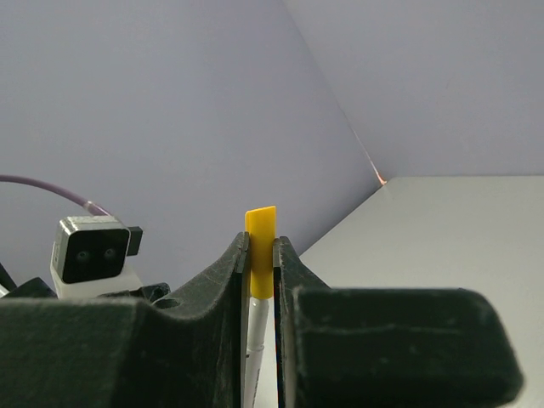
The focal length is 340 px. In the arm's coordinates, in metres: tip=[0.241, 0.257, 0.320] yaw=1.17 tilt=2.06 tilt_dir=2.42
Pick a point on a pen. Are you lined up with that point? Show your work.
Pen: pixel (259, 220)
Going straight down, the gripper lands at: (271, 239)
Error right in the image ≈ 0.000 m
Error up in the image ≈ -0.001 m
Image right, in the arm's axes = (cos(yaw), sin(yaw)) = (cos(1.17), sin(1.17)) = (0.390, 0.921)
Image up, in the arm's axes = (-sin(yaw), cos(yaw)) = (-0.921, 0.390)
Move = error right * image right + error up * image up = 0.000 * (0.390, 0.921) + (-0.001) * (-0.921, 0.390) = (0.001, 0.000) m
Target = tip + move = (0.241, 0.257) + (0.001, 0.000) = (0.242, 0.257) m
Distance to move = sqrt(0.001^2 + 0.000^2) = 0.001 m
Lined up (within 0.02 m)? 0.001 < 0.02, so yes
